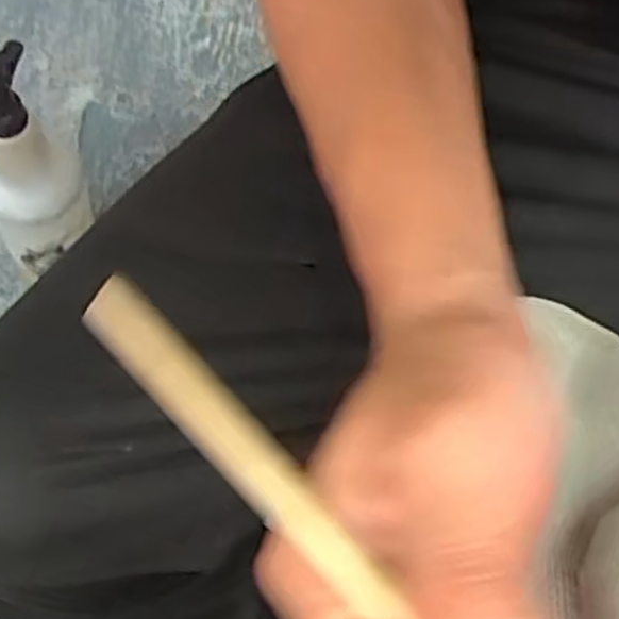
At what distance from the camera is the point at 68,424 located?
305mm

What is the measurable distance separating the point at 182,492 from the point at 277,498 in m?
0.150

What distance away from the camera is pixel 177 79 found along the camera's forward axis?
2.817 feet

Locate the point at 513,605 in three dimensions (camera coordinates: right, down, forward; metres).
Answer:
(0.041, 0.060, 0.157)

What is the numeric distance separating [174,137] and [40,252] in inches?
8.82

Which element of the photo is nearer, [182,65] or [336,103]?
[336,103]

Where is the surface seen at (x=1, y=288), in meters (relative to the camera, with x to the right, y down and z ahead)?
(-0.297, -0.019, 0.760)

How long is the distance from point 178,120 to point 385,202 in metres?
0.614

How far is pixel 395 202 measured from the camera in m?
0.268

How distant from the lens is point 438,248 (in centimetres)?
24.9

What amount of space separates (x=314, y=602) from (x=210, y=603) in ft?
0.680

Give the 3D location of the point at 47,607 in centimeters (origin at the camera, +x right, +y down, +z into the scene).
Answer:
(-11.0, 12.5, 31.2)

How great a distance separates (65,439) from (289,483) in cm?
14.6

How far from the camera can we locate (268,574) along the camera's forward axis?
0.186 metres

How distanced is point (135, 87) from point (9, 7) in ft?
0.544

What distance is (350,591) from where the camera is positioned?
0.173 m

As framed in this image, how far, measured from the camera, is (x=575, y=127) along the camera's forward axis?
416 mm

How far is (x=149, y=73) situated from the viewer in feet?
2.800

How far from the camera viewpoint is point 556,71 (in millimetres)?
419
